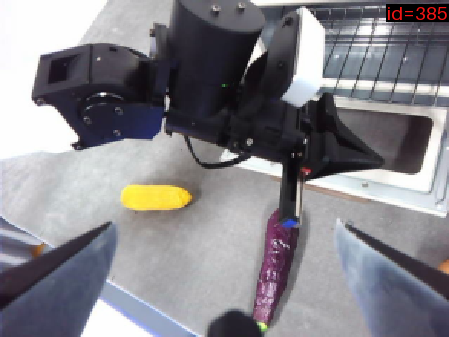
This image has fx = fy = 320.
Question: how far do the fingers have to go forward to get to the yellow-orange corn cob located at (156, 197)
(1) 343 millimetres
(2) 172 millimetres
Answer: 1

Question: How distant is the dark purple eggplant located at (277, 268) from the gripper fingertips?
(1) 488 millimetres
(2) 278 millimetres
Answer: 2

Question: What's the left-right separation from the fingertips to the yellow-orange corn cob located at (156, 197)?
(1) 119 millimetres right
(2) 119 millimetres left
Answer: 2

